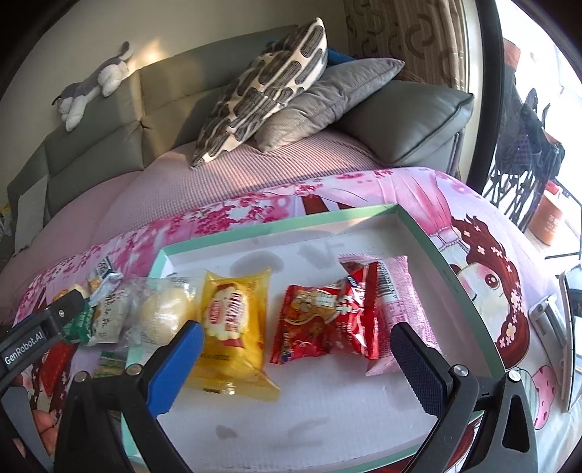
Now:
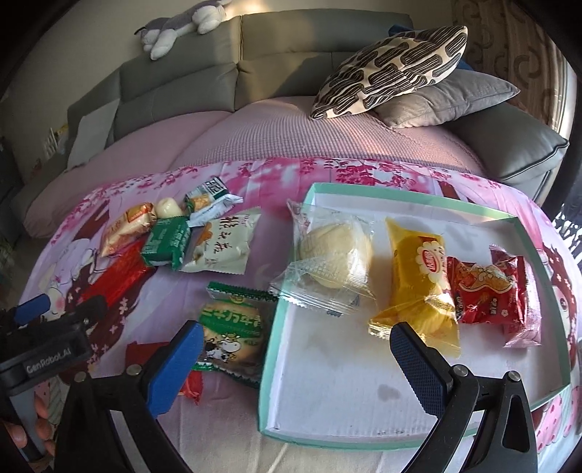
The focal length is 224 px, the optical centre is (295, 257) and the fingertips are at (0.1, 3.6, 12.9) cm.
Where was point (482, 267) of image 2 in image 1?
[303, 296]
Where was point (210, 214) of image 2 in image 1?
[102, 293]
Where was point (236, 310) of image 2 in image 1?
[110, 371]
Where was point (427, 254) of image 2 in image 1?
[216, 304]
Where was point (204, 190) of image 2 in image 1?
[97, 272]
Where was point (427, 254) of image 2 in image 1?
[215, 305]
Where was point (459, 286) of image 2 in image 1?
[286, 321]
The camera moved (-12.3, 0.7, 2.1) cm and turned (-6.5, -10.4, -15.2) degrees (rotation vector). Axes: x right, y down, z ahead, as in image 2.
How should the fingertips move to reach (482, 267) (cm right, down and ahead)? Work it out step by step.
Match in image 1: (303, 296)
Lens distortion: too large to triangulate
Depth ≈ 13.3 cm
Right of the camera ≈ 15.1 cm
Down from the camera ≈ 0.8 cm
Offset = (right, down, depth) - fingertips = (15.1, 0.8, 13.3) - (0.1, 3.6, 12.9) = (15.0, -2.8, 0.4) cm
Between the fingers? no
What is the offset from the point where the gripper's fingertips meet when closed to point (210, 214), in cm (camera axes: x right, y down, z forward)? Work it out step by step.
Match in image 1: (102, 293)
Lens distortion: too large to triangulate
Depth ≈ 24.5 cm
Right of the camera ≈ -9.9 cm
Down from the camera ≈ -5.0 cm
Offset = (right, down, depth) - fingertips = (-9.9, -5.0, 24.5) - (0.1, 3.6, 12.9) = (-10.0, -8.6, 11.6) cm
Between the fingers? no
